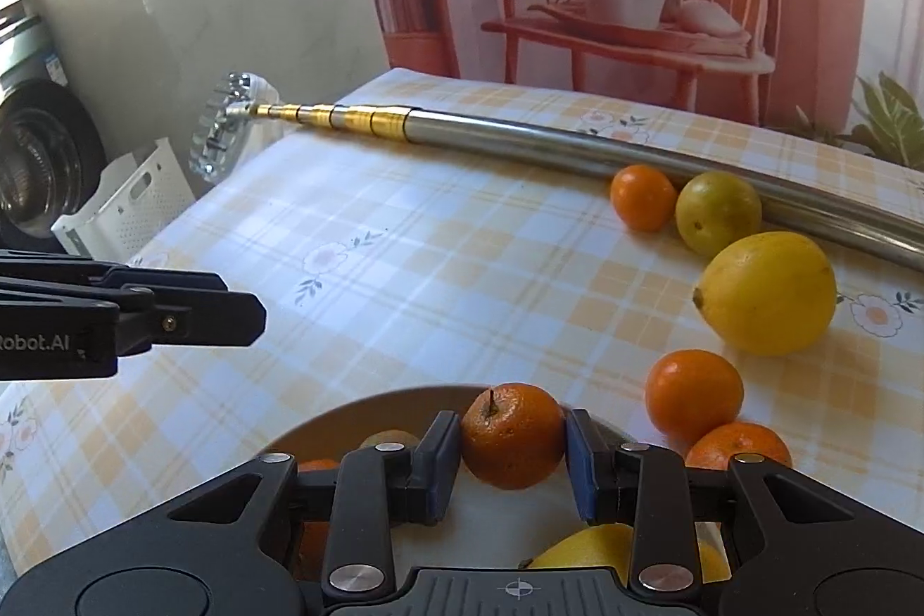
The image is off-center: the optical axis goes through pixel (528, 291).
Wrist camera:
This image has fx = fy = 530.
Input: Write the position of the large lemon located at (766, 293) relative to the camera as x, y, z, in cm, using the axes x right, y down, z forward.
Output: (10.3, -0.3, 19.7)
